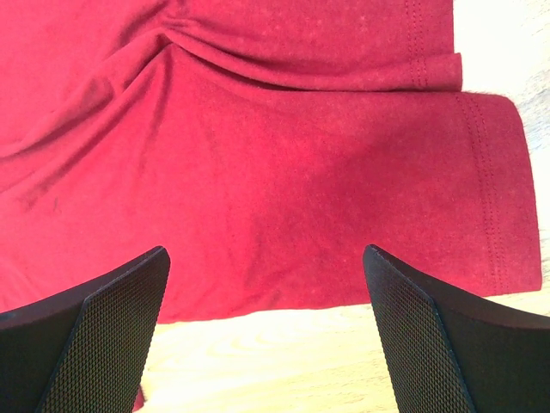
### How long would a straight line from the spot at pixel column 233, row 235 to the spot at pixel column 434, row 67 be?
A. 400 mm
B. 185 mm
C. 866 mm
B

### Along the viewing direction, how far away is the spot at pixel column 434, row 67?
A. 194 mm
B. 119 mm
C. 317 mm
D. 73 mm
A

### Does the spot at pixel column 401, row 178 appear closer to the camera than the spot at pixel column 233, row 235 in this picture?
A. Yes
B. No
A

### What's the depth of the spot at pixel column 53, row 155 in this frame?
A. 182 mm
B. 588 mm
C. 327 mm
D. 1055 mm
C

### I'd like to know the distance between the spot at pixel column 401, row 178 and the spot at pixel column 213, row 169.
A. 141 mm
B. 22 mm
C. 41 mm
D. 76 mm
A

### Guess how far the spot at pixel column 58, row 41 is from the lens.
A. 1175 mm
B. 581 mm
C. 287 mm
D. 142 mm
C

